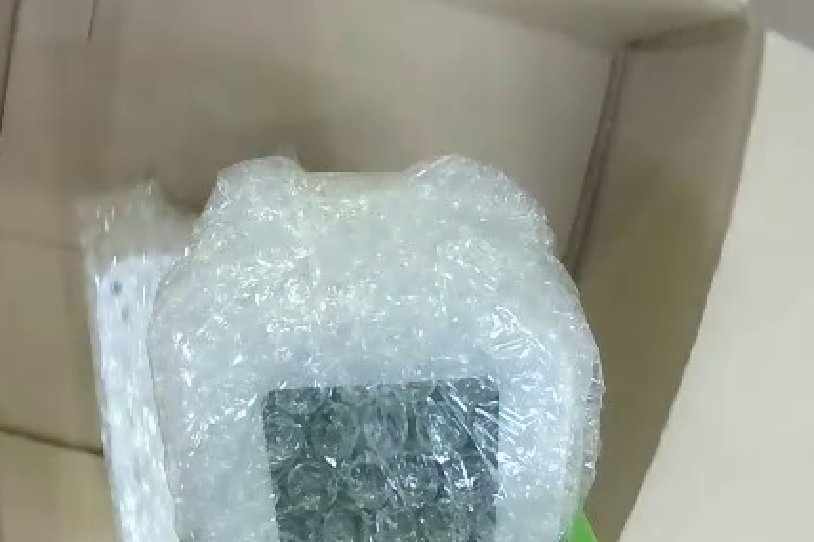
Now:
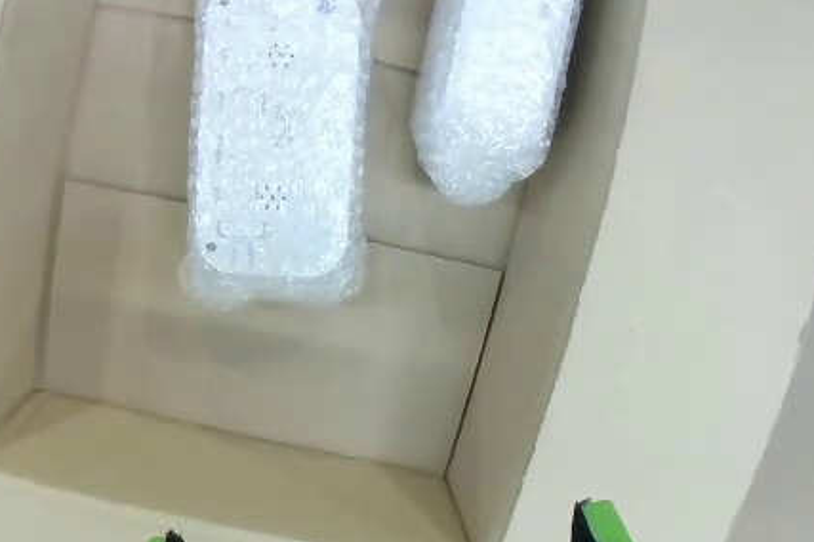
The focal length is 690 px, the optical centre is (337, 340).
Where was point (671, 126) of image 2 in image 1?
[694, 502]
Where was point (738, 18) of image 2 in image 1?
out of view
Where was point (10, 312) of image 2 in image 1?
out of view
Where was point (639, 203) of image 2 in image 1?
out of view
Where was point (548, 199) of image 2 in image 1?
hidden
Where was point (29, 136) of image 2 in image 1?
out of view
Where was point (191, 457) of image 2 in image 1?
out of view
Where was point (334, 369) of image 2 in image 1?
out of view
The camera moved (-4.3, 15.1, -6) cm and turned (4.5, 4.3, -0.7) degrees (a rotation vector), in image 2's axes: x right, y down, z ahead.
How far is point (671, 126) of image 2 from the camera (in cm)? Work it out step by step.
Same point in image 1: (694, 502)
Lens distortion: too large to triangulate
Depth by eye ≈ 24.8 cm
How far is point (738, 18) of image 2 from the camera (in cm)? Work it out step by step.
Same point in image 1: out of view, so can't triangulate
Depth by eye ≈ 23.5 cm
